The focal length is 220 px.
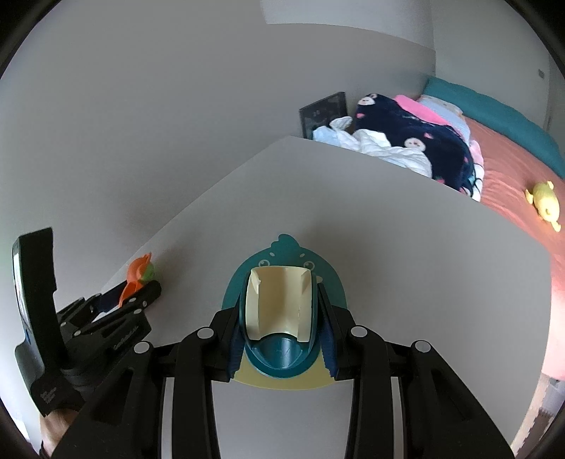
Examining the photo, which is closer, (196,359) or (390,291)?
(196,359)

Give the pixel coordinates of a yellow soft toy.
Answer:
(545, 203)

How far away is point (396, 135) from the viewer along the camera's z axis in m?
0.385

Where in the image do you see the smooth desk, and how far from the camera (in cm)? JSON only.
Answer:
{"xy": [388, 229], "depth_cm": 20.4}

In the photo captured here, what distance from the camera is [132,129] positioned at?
0.184 metres

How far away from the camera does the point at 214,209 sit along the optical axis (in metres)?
0.276

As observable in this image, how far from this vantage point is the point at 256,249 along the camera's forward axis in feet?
0.723

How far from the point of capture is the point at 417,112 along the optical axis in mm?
384

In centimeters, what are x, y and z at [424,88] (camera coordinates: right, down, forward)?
(108.8, -114.6, 108.6)

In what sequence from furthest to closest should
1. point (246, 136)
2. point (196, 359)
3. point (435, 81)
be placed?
1. point (435, 81)
2. point (246, 136)
3. point (196, 359)

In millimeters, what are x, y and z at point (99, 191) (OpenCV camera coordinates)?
(-215, -55, 183)

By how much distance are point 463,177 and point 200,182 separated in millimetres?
483

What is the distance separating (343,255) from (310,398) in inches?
5.07

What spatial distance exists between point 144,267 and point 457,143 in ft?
1.914

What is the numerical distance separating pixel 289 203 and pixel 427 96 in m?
1.487

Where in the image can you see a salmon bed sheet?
(512, 170)

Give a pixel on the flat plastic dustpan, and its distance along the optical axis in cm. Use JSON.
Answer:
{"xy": [284, 248], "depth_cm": 15.6}

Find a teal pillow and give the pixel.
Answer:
(495,108)

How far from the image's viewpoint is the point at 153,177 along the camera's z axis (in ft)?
0.768

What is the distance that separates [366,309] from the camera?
0.160m

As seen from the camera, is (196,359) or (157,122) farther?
(157,122)

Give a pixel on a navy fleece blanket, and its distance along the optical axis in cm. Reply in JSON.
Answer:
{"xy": [416, 141], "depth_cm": 35.4}

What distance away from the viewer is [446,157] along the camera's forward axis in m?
0.322
